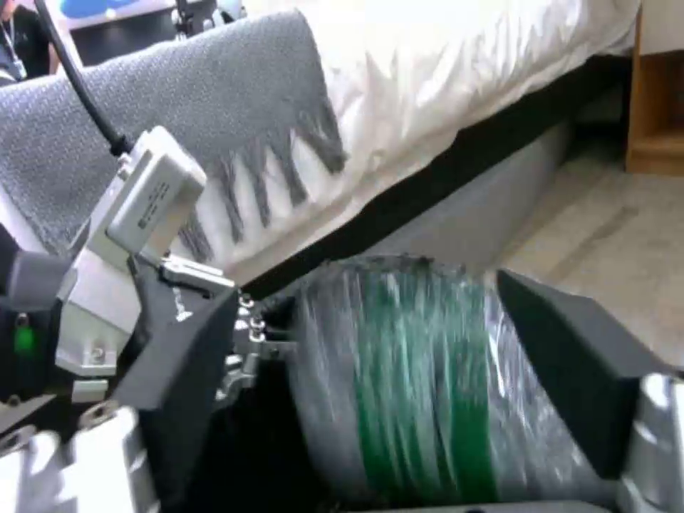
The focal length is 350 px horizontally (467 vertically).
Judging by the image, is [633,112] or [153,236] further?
[633,112]

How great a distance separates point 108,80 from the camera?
44.0cm

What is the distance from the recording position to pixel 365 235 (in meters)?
0.720

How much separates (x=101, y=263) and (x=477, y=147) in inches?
33.01

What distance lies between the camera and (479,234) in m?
0.886

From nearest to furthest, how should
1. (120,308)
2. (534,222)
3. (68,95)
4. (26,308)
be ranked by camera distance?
(26,308) → (120,308) → (68,95) → (534,222)

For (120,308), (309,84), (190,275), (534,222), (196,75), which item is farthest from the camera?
(534,222)

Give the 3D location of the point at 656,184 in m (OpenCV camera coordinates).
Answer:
(0.932, -0.152, 1.029)

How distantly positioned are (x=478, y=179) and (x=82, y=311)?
87.8 cm

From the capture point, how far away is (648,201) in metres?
0.971

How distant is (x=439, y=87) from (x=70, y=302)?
25.89 inches

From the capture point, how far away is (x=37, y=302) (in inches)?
5.73

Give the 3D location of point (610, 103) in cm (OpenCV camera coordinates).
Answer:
(103.1, -43.0, 133.1)

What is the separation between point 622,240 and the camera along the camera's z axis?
87.0cm

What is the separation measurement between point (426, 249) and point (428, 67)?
11.45 inches

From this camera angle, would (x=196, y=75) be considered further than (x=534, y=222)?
No

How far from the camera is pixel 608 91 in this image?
1278 millimetres

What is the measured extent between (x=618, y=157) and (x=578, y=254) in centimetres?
58.0

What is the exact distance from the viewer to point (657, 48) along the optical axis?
97.6 centimetres

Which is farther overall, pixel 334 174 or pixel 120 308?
pixel 334 174

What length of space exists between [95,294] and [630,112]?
1403mm

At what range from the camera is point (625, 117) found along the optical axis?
130.0 cm

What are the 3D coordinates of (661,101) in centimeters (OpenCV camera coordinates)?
(103.1, -36.8, 112.3)
